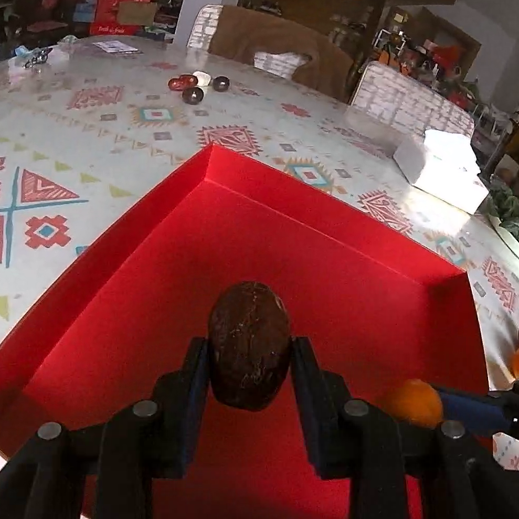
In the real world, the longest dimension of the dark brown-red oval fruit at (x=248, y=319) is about five centimetres.
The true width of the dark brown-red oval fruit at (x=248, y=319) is three centimetres.
